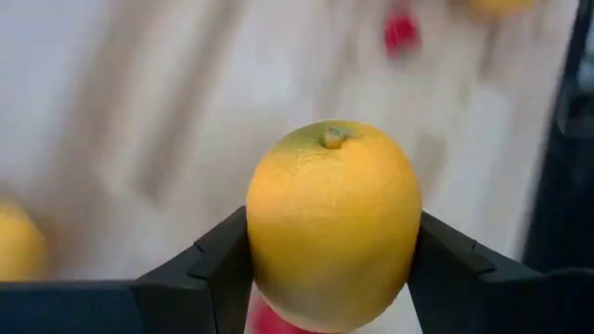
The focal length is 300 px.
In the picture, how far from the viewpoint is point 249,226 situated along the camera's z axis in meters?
0.09

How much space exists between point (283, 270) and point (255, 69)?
0.19 m

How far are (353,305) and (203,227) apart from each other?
0.16 metres

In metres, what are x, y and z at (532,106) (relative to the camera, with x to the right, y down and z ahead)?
(0.235, -0.064, 0.300)

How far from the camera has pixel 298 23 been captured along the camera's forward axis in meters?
0.25

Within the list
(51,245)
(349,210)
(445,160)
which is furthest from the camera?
(445,160)

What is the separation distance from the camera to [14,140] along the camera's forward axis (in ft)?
0.65

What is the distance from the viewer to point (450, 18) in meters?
0.28

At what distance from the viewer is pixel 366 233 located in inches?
2.96

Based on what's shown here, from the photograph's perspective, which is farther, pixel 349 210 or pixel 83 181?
pixel 83 181

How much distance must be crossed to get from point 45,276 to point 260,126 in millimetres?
177

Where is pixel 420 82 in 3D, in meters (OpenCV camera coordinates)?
(0.111, -0.079, 0.272)

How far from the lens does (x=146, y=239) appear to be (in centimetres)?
21.3

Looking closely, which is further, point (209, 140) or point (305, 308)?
point (209, 140)

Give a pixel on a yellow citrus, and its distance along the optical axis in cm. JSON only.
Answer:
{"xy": [331, 223], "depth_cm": 7.5}

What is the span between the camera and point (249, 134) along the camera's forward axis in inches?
9.19

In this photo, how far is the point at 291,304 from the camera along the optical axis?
85mm

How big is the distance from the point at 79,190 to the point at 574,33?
0.49 m
